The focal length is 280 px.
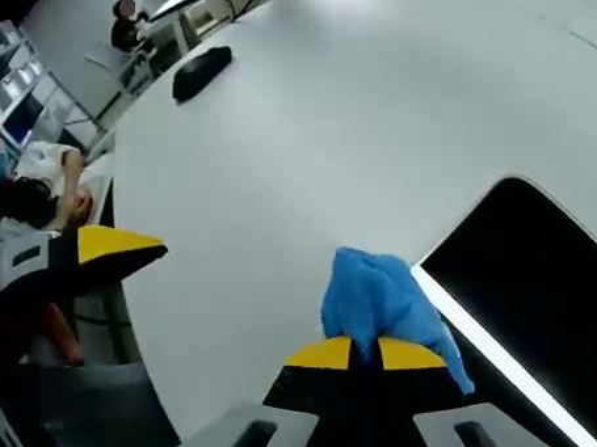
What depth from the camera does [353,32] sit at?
10.26 inches

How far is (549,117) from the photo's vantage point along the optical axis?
0.433ft

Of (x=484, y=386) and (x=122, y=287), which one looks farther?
(x=122, y=287)

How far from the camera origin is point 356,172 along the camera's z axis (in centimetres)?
17.7

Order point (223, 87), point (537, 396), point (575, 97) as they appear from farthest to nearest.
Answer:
point (223, 87) > point (575, 97) > point (537, 396)

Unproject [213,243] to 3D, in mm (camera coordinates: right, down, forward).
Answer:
(-65, 15, 201)

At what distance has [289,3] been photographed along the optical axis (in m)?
0.389

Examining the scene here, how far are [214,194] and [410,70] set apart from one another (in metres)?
0.199

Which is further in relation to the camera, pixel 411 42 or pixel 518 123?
pixel 411 42

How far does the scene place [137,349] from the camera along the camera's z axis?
197mm

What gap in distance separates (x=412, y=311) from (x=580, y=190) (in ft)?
0.466

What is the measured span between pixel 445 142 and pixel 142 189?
30.4cm

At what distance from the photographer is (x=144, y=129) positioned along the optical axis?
35.4 cm

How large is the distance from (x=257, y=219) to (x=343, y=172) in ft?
0.221

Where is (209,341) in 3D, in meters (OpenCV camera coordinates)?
(-0.064, 0.079, 0.170)

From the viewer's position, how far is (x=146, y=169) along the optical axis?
296 millimetres

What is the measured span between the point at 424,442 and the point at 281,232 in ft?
0.485

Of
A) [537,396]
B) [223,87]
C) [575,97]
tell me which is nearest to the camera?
[537,396]

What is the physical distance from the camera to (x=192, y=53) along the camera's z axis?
44.0 centimetres

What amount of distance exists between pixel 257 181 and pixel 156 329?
14.7 cm

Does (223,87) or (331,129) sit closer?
(331,129)

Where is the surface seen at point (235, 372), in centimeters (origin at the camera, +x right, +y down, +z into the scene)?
(-4.4, 9.3, 15.4)

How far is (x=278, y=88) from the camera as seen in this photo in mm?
254
